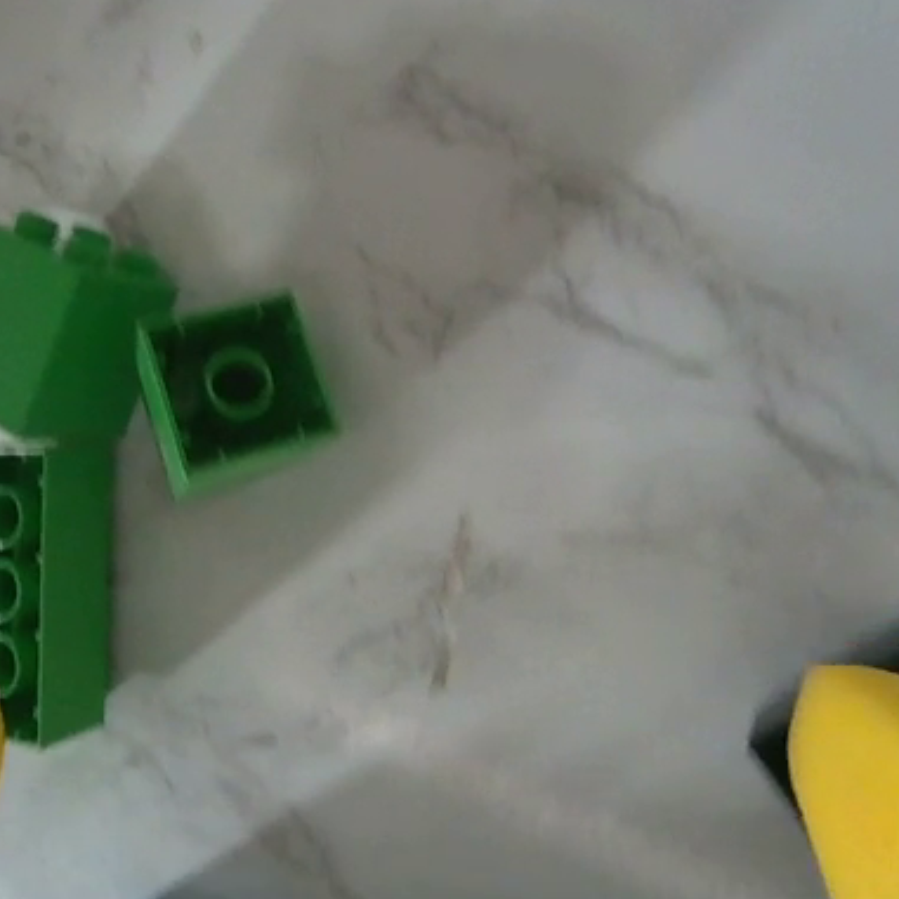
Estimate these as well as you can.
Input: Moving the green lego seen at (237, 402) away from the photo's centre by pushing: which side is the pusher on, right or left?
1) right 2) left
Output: 1)
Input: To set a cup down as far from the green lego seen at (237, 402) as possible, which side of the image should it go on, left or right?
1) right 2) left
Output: 1)
